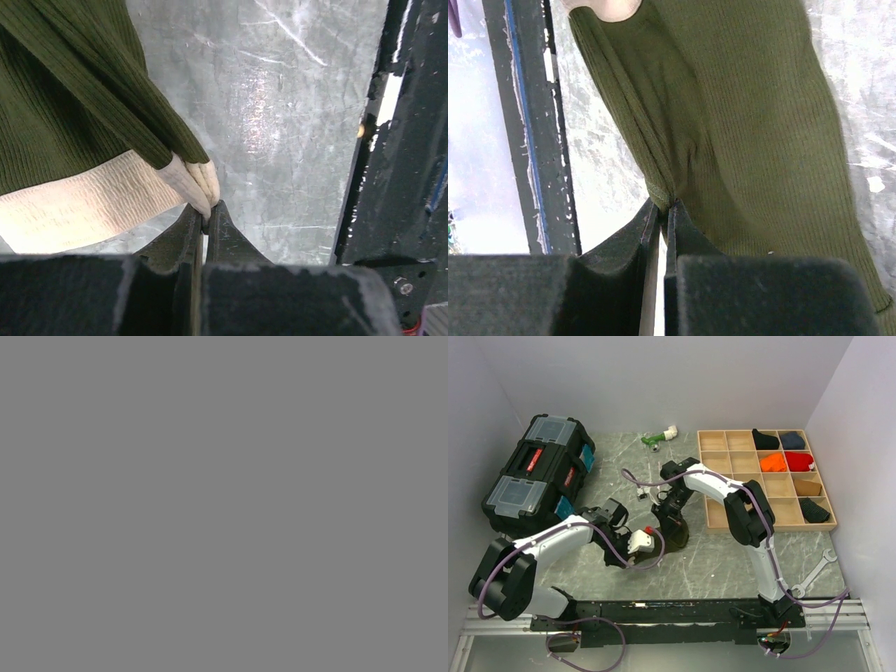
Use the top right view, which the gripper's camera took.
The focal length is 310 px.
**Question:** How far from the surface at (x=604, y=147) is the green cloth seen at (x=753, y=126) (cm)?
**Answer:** approx. 14.4cm

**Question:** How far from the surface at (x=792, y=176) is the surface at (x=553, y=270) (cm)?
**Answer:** approx. 13.5cm

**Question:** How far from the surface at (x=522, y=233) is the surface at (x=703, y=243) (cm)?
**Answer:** approx. 40.1cm

